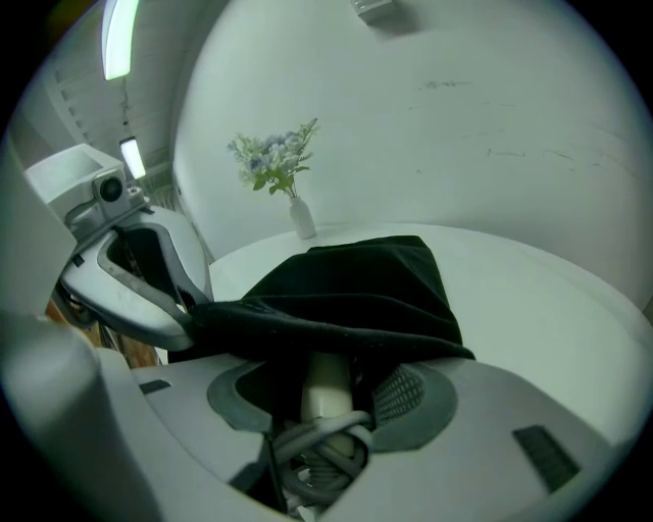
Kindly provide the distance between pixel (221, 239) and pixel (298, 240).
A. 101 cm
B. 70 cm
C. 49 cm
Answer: A.
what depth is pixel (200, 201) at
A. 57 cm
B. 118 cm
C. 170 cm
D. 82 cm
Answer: B.
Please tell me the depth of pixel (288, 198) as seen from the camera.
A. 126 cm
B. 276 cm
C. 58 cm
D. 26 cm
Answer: C.
